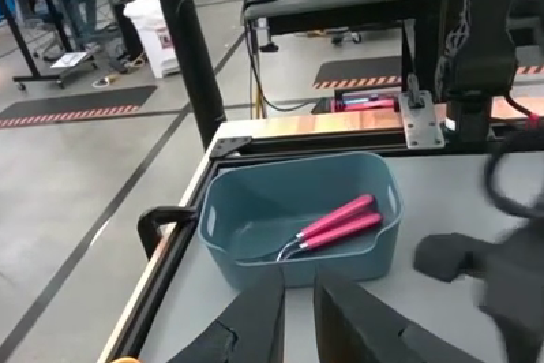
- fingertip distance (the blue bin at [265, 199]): 43.9 cm
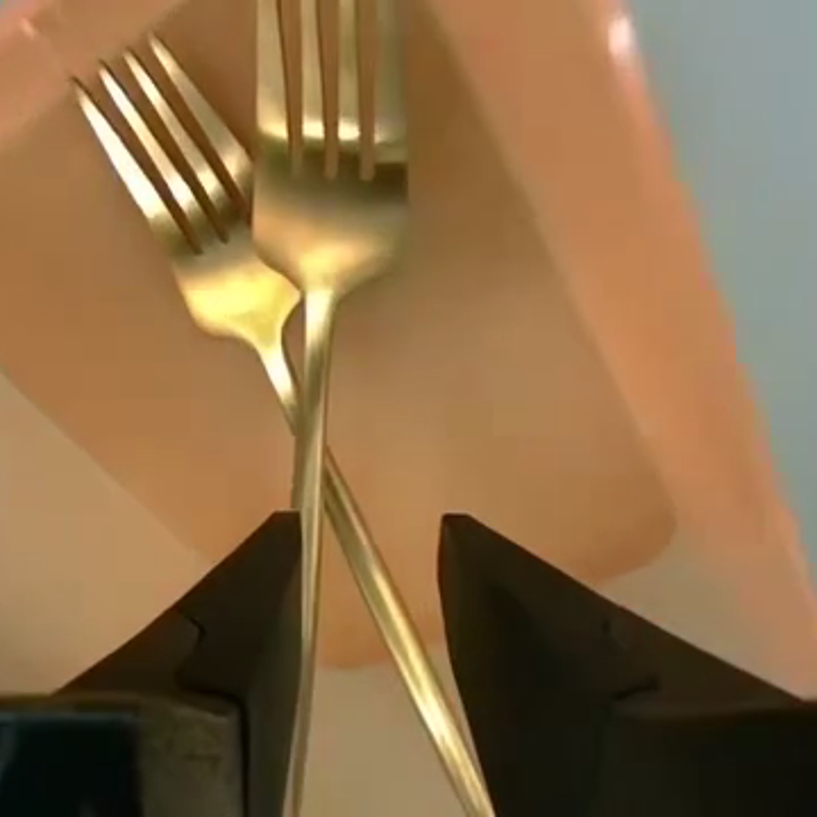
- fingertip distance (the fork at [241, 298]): 4.9 cm
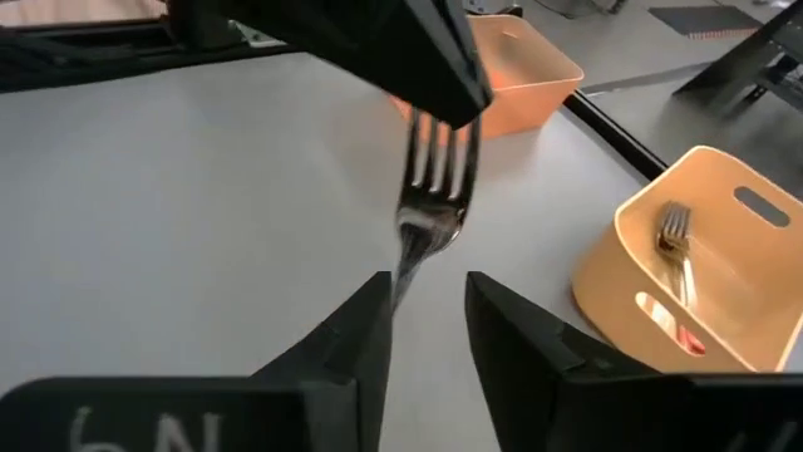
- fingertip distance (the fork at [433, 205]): 3.0 cm
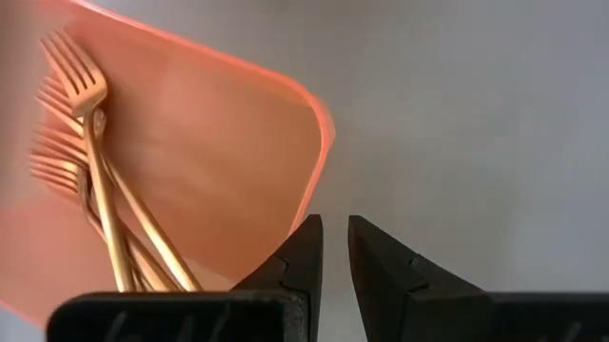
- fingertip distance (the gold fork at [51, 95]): 17.8 cm
